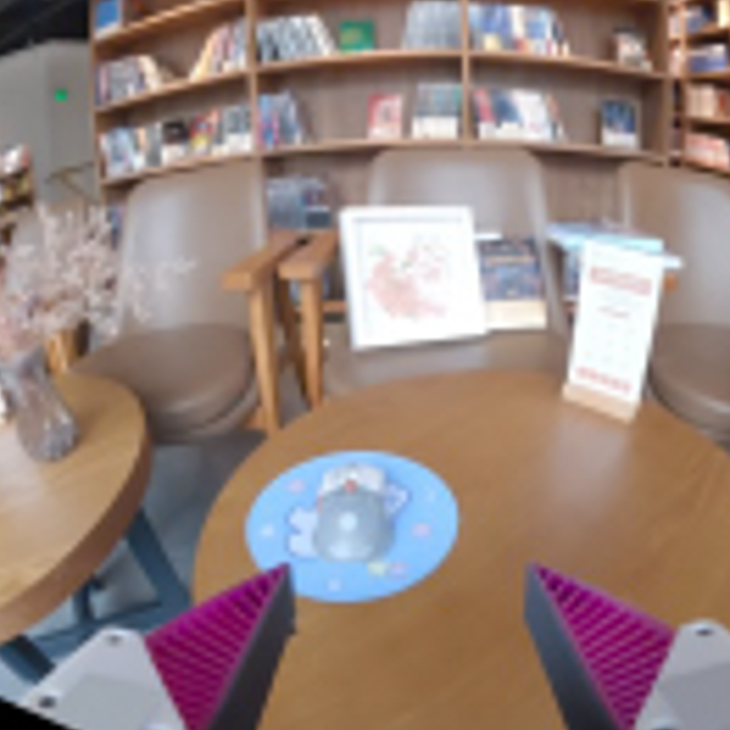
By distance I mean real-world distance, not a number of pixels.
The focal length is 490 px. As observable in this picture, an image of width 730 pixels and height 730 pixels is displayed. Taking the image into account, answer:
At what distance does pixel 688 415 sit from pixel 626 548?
1.820 ft

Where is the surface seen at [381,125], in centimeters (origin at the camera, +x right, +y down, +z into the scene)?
(5.4, -106.8, 199.1)

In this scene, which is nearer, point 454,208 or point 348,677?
point 348,677

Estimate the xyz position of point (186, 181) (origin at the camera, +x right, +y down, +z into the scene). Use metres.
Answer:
(-0.487, -0.494, 1.187)

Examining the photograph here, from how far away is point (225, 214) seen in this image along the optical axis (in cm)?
118.6

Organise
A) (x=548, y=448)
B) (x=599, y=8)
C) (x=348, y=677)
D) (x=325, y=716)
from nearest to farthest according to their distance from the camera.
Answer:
(x=325, y=716) < (x=348, y=677) < (x=548, y=448) < (x=599, y=8)

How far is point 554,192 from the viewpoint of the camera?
2.062 metres

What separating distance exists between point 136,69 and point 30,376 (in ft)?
6.389

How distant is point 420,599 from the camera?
36.4 centimetres

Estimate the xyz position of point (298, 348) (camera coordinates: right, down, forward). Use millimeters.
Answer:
(-206, -52, 1492)

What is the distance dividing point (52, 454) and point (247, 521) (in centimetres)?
31.8

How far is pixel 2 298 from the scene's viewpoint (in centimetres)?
44.2

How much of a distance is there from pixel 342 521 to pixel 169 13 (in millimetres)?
2181

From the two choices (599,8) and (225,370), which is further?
(599,8)

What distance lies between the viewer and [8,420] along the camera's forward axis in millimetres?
654

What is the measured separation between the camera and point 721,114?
2338 millimetres

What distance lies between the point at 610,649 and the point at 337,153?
7.429 feet

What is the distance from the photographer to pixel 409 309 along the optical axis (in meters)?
1.002

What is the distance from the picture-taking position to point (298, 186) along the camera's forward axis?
1.942m

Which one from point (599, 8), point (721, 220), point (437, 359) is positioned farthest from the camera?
point (599, 8)

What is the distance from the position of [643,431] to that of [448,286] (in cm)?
57.2

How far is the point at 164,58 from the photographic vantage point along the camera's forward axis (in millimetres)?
1885
